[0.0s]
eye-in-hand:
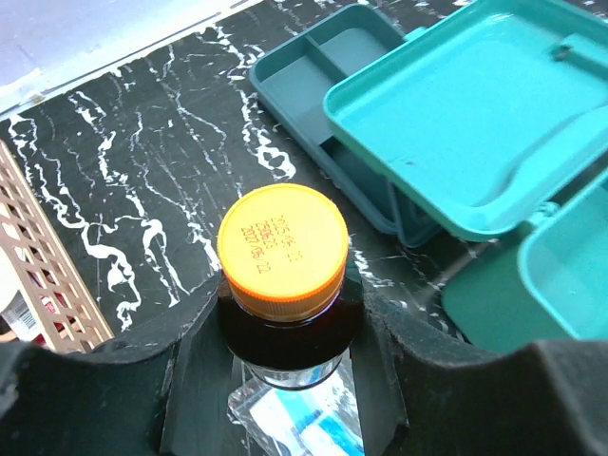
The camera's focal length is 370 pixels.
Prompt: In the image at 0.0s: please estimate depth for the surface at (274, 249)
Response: Depth: 7.8 centimetres.

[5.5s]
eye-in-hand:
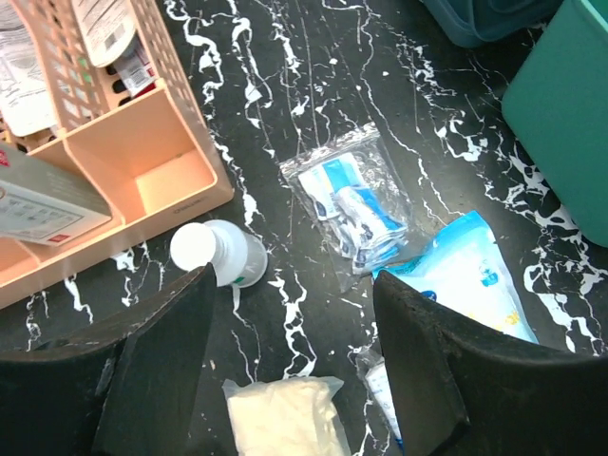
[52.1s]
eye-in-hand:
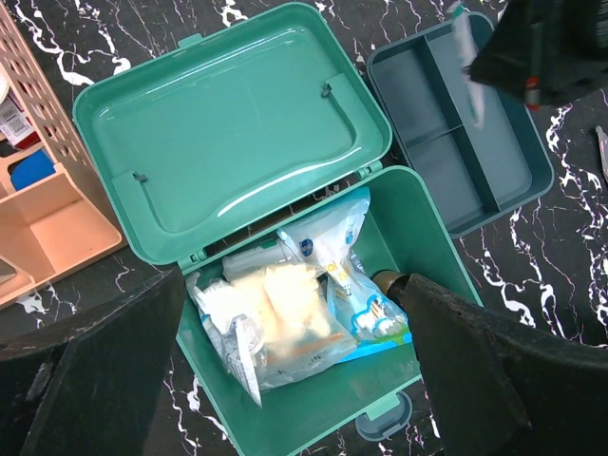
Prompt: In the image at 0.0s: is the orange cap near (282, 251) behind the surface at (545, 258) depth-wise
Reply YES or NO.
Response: NO.

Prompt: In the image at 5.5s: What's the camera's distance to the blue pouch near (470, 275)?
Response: Depth: 26.1 centimetres.

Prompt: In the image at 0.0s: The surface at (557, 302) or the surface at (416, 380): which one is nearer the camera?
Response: The closer one is the surface at (416, 380).

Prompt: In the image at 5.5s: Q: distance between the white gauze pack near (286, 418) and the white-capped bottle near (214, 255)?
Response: Looks like 13.4 centimetres.

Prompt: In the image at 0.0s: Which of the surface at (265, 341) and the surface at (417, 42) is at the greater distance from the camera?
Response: The more distant is the surface at (417, 42).

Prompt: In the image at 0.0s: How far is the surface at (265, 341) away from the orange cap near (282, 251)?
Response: About 3.1 centimetres apart.

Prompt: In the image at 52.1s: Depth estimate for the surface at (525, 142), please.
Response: Somewhere near 42.6 centimetres.

